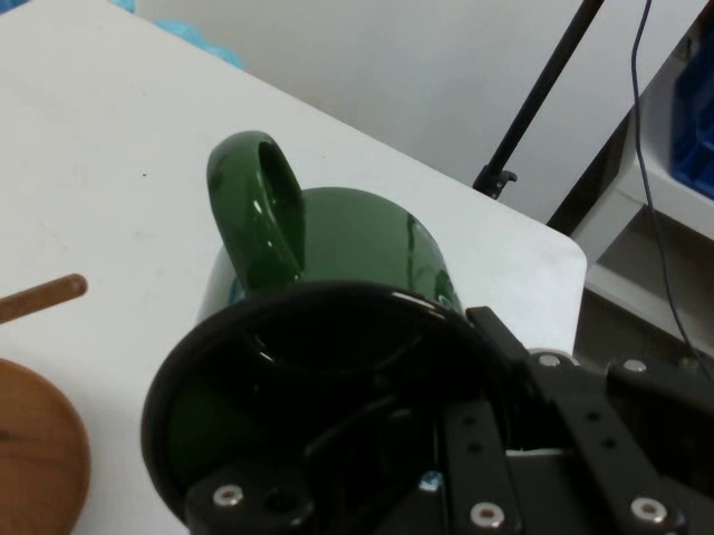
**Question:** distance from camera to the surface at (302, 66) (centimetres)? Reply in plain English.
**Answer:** In camera coordinates, the surface at (302, 66) has a depth of 103 cm.

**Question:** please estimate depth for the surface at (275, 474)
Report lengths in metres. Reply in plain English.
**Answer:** The distance between the lens and the surface at (275, 474) is 0.12 m.

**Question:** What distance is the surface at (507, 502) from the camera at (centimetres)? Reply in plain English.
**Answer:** In this image, the depth of the surface at (507, 502) is roughly 10 cm.

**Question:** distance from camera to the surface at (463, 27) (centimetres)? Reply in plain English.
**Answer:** The surface at (463, 27) lies at roughly 97 cm from the camera.

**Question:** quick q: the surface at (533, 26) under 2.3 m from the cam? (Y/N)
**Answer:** Y.

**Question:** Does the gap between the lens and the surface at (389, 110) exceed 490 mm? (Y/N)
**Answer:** Y.

